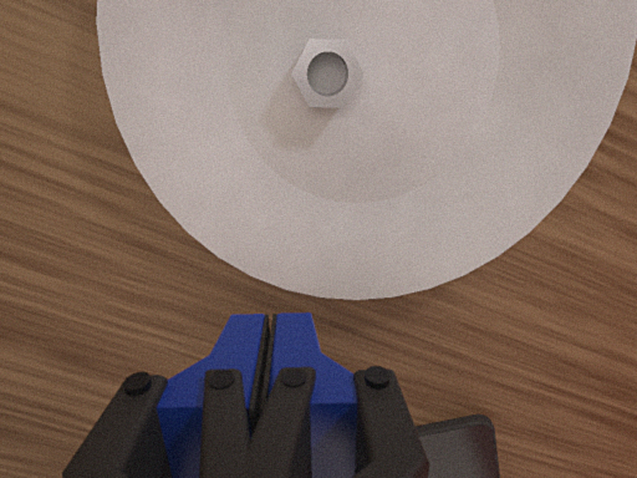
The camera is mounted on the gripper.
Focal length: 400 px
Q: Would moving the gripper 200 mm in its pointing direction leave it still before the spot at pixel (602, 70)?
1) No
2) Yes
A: 1
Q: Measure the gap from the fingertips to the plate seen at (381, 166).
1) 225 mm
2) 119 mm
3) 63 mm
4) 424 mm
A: 2
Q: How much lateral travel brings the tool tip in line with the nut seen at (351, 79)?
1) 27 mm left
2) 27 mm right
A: 2
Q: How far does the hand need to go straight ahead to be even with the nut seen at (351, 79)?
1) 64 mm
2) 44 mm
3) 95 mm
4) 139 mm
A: 3
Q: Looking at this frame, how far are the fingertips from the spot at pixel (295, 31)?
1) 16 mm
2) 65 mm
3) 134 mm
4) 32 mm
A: 3
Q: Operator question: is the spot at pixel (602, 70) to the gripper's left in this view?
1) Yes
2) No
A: 2
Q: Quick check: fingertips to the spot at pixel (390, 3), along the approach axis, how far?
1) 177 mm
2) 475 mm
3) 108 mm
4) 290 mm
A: 3
